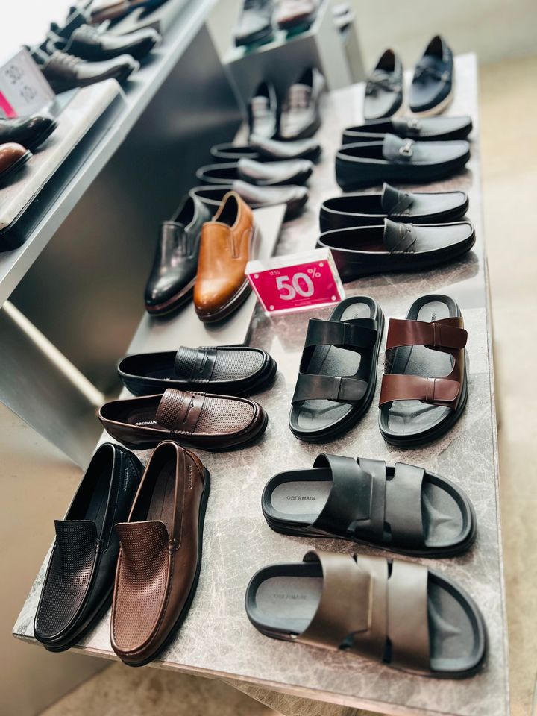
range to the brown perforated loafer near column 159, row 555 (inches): 35.5
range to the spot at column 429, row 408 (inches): 37.6
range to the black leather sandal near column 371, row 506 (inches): 33.6
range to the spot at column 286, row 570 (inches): 34.8
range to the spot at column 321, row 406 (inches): 40.5
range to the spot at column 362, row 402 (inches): 39.0
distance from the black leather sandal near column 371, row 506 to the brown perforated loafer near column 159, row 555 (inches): 10.9
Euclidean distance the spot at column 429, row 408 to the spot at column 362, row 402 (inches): 3.7
